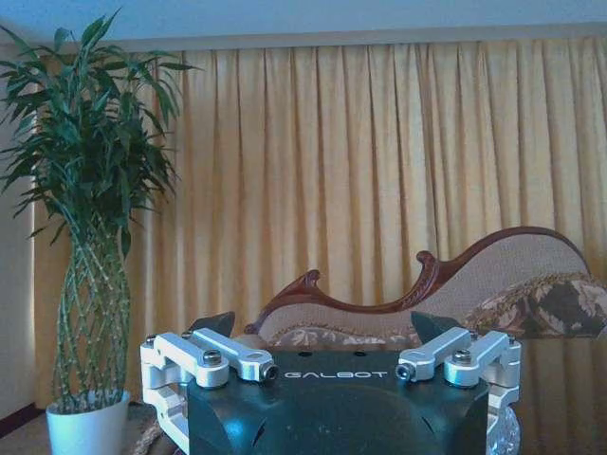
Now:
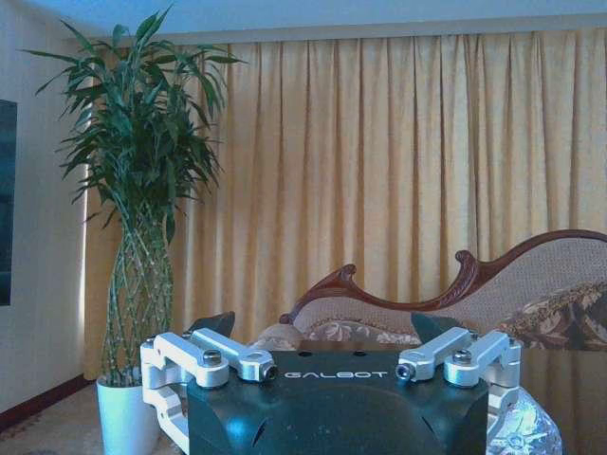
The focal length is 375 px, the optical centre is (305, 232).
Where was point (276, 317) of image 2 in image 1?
[241, 328]
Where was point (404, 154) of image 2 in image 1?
[363, 160]
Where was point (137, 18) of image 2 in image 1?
[82, 21]
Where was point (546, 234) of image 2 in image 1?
[501, 232]
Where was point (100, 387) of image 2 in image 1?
[50, 415]
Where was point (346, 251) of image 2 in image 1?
[310, 257]
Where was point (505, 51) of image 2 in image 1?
[454, 60]
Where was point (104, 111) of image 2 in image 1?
[49, 119]
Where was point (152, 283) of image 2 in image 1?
[107, 300]
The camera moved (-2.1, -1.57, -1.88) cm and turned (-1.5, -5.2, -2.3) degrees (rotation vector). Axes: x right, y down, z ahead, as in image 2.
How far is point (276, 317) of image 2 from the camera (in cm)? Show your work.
In image 1: (241, 328)
Lens distortion: small
Corrected for the turn = (241, 328) rotated by (1.5, 5.2, 2.3) degrees = (272, 315)
Disparity in x = 272 - 276 = -4 px, too small to triangulate
Depth by eye ~ 242.4 cm
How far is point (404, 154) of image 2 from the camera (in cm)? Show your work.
In image 1: (363, 160)
Lens distortion: small
Corrected for the turn = (363, 160) rotated by (1.5, 5.2, 2.3) degrees = (402, 151)
Disparity in y = 151 - 154 = -3 px, too small to triangulate
Depth by eye ~ 236.6 cm
